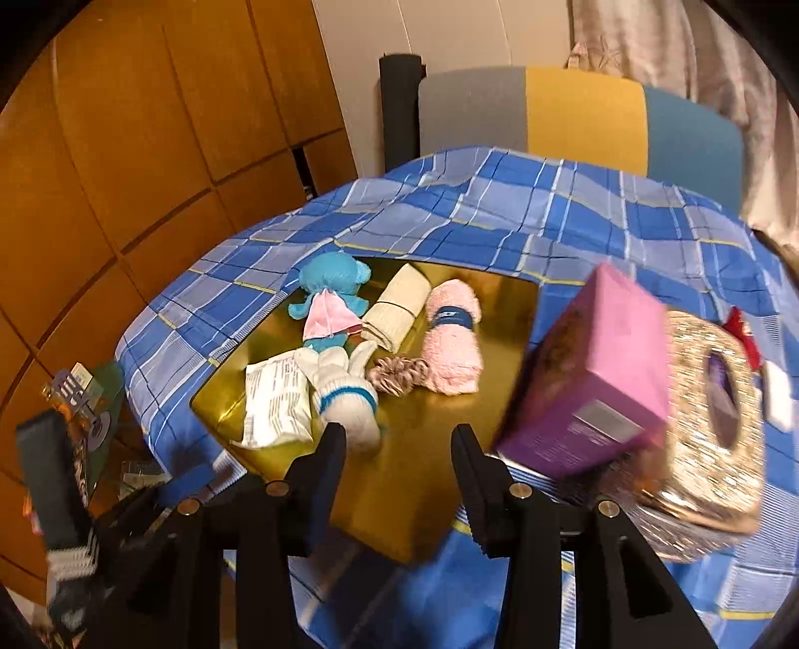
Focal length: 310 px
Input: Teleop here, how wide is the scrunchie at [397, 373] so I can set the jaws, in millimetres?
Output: Approx. 34 mm
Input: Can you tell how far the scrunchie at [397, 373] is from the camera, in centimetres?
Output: Approx. 24.5 cm
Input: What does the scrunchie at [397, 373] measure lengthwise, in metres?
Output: Approx. 0.051 m
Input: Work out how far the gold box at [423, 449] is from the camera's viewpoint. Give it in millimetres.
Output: Approx. 244 mm
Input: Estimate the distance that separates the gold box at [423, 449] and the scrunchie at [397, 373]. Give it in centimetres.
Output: Approx. 6.6 cm
